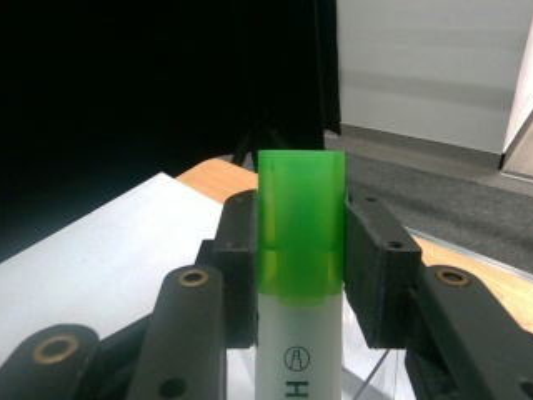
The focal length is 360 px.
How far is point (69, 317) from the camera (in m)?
0.365
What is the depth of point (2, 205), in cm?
89.7
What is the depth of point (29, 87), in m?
0.861
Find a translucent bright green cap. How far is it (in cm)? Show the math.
Pixel: (300, 174)
Edges: (301, 150), (301, 300)
Apparent span = 300 - 150 = 150 px
True span ~ 3.8 cm
Depth = focal length * true span / apparent span = 360 * 3.8 / 150 = 9.1 cm
